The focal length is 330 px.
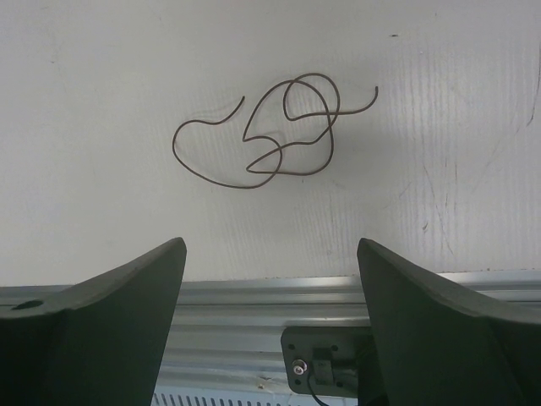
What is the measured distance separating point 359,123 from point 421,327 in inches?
7.48

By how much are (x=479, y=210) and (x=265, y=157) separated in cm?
16.8

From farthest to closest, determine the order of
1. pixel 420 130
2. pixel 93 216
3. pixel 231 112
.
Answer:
pixel 93 216, pixel 231 112, pixel 420 130

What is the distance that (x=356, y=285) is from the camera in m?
0.286

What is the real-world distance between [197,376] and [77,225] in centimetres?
21.0

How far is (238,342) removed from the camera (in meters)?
0.336

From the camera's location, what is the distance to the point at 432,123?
0.771 ft

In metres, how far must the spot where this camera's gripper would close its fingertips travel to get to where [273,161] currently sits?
0.135

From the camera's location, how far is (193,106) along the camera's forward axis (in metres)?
0.277

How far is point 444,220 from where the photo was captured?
0.251 m

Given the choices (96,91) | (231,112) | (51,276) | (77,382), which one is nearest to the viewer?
(77,382)

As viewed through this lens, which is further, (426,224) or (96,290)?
(426,224)

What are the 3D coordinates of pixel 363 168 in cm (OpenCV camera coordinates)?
(7.1, -3.0, 25.6)

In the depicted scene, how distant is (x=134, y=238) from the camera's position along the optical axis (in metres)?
0.332

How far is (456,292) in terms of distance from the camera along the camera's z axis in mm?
84

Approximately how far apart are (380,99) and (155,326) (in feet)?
0.691

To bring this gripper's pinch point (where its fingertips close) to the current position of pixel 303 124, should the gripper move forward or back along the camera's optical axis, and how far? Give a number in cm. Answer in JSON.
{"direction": "forward", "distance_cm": 10.9}

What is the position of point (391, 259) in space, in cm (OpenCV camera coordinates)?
(4.1, 1.8, 11.2)

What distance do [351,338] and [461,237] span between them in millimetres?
128

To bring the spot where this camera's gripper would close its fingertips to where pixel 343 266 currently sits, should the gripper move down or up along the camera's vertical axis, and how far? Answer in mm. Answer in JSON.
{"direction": "down", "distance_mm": 33}

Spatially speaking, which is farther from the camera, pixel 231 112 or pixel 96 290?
pixel 231 112

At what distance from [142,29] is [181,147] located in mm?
100

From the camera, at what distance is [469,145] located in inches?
9.16

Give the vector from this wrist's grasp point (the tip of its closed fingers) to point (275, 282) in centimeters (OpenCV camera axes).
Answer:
(0.5, 5.2, 15.6)

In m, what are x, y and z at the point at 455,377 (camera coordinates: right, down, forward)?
(0.040, 0.037, 0.070)

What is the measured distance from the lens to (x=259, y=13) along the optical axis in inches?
9.59

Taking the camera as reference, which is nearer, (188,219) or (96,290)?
(96,290)
